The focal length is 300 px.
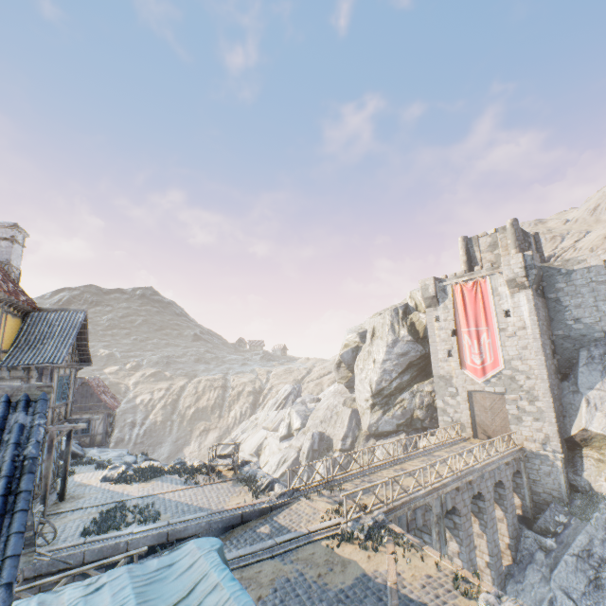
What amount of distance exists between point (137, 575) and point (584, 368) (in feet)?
94.5

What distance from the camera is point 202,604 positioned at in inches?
185

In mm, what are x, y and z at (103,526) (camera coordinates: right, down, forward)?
(-8433, 9475, 12820)

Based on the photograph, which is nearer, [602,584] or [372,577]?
[372,577]

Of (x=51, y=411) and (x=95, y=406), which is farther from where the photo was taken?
(x=95, y=406)

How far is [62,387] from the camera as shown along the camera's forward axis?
1589 centimetres

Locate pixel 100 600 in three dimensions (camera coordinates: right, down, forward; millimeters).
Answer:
(-3135, 4618, 4699)

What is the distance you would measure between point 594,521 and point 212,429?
51.0 m

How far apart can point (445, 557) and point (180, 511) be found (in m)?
11.5

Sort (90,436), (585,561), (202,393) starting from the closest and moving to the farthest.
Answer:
1. (585,561)
2. (90,436)
3. (202,393)

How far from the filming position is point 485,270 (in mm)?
26359

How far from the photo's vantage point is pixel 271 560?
10.6m

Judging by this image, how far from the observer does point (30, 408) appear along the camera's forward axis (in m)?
3.90

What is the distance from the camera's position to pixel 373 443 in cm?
3406

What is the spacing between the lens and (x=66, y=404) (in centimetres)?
1648

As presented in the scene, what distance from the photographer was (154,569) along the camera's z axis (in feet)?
18.1

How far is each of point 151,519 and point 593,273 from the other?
32.5 metres

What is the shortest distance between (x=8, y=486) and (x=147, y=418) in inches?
2421

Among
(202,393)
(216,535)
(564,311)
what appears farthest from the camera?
(202,393)

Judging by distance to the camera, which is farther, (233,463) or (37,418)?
(233,463)

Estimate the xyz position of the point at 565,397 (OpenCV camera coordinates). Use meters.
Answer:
(19.77, 7.09, 22.80)

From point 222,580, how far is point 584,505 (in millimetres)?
24698

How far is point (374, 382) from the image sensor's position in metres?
33.8
